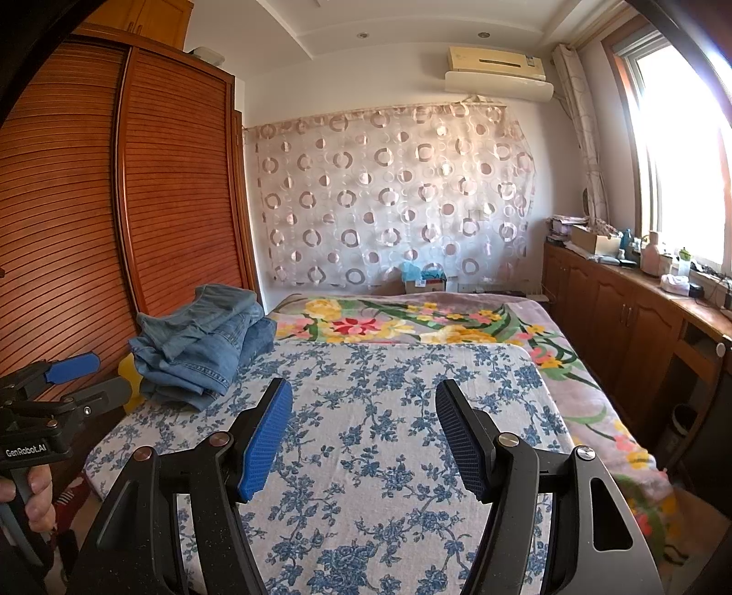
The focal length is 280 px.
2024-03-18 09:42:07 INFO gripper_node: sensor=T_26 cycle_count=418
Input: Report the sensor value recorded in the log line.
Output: The sensor value recorded in the log line is T_26.
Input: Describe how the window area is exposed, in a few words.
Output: Very bright and overexposed.
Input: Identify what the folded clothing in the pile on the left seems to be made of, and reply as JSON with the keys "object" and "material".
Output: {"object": "folded clothing", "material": "denim"}
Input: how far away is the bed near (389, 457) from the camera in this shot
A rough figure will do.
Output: Depth: 0.3 m.
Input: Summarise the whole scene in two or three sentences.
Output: This is a bedroom seen through a wide-angle camera, with black gripper jaws in the foreground over a surface covered in blue-and-white floral cloth. A pile of folded blue clothing sits on the left near a large slatted wooden wardrobe, and a colourful floral cover lies beyond the cloth. A patterned curtain hangs on the back wall near an air conditioner, and a wooden cabinet runs below a bright window on the right.
